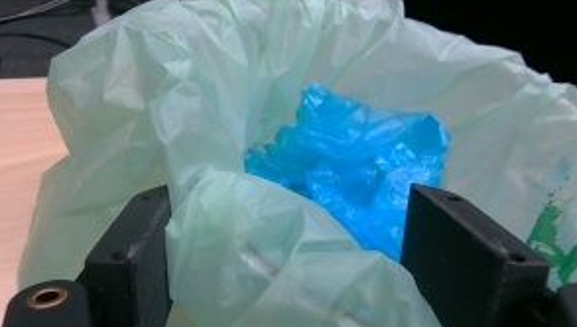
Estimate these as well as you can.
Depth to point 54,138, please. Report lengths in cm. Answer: 31.2 cm
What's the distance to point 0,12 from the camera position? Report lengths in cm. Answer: 172.3 cm
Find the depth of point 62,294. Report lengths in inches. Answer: 2.4 in
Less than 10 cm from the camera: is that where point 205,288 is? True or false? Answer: true
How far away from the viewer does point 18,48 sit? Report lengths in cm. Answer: 157.7 cm
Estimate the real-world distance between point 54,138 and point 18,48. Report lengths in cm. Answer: 158.4 cm
